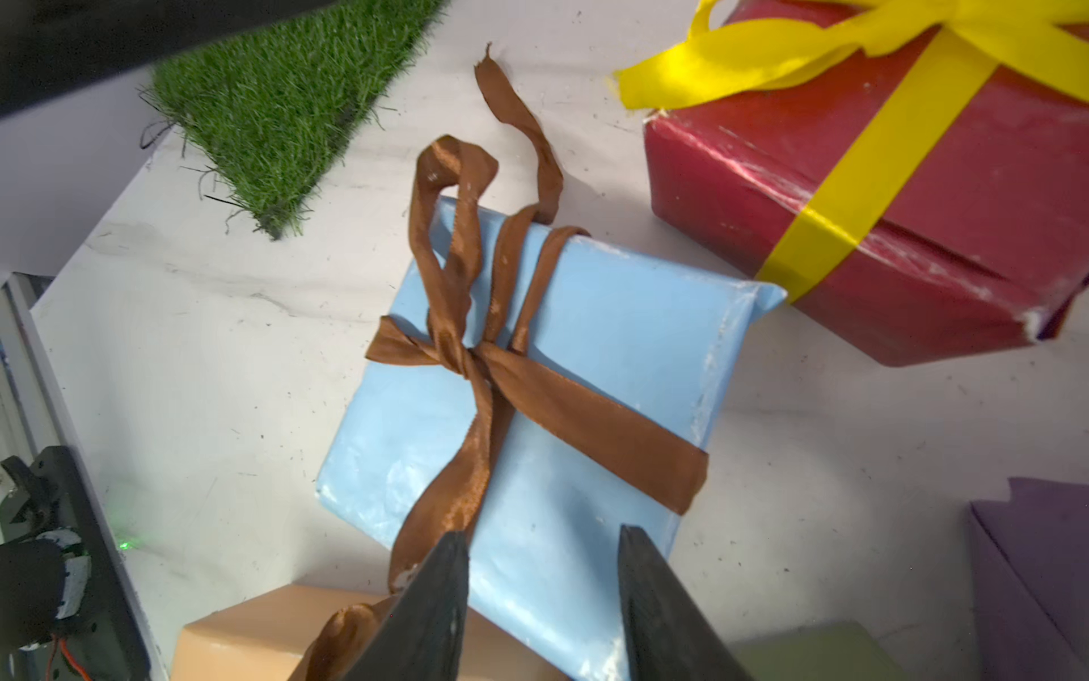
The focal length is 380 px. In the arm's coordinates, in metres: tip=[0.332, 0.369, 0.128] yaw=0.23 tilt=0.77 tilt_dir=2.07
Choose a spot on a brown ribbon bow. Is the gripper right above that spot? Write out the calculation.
Brown ribbon bow: pixel (655, 462)
Spot straight below the gripper: (563, 527)
Gap right in the image ≈ 0.030 m
Gap up in the image ≈ 0.019 m
Image right, in the arm's axes = (cos(yaw), sin(yaw)) = (cos(0.23), sin(0.23)) = (0.974, 0.228)
Image up, in the arm's axes = (-sin(yaw), cos(yaw)) = (-0.228, 0.974)
Move = gap right * image right + gap up * image up = 0.030 * (0.974, 0.228) + 0.019 * (-0.228, 0.974) = (0.025, 0.025) m
New position = tip + move = (0.332, 0.369) + (0.025, 0.025) = (0.357, 0.394) m
Distance to move = sqrt(0.025^2 + 0.025^2) = 0.035 m
Lined up (within 0.02 m)? 0.035 >= 0.02, so no
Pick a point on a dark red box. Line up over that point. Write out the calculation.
Dark red box: pixel (966, 273)
Spot straight below the gripper: (563, 527)
Gap right in the image ≈ 0.121 m
Gap up in the image ≈ 0.069 m
Image right, in the arm's axes = (cos(yaw), sin(yaw)) = (cos(0.23), sin(0.23)) = (0.974, 0.228)
Image up, in the arm's axes = (-sin(yaw), cos(yaw)) = (-0.228, 0.974)
Move = gap right * image right + gap up * image up = 0.121 * (0.974, 0.228) + 0.069 * (-0.228, 0.974) = (0.102, 0.095) m
New position = tip + move = (0.332, 0.369) + (0.102, 0.095) = (0.434, 0.464) m
Distance to move = sqrt(0.102^2 + 0.095^2) = 0.139 m
Lined up already (within 0.02 m)? 0.139 >= 0.02, so no
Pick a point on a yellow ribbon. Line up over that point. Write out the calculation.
Yellow ribbon: pixel (765, 53)
Spot straight below the gripper: (563, 527)
Gap right in the image ≈ 0.072 m
Gap up in the image ≈ 0.137 m
Image right, in the arm's axes = (cos(yaw), sin(yaw)) = (cos(0.23), sin(0.23)) = (0.974, 0.228)
Image up, in the arm's axes = (-sin(yaw), cos(yaw)) = (-0.228, 0.974)
Move = gap right * image right + gap up * image up = 0.072 * (0.974, 0.228) + 0.137 * (-0.228, 0.974) = (0.039, 0.150) m
New position = tip + move = (0.332, 0.369) + (0.039, 0.150) = (0.371, 0.519) m
Distance to move = sqrt(0.039^2 + 0.150^2) = 0.155 m
Lined up already (within 0.02 m)? 0.155 >= 0.02, so no
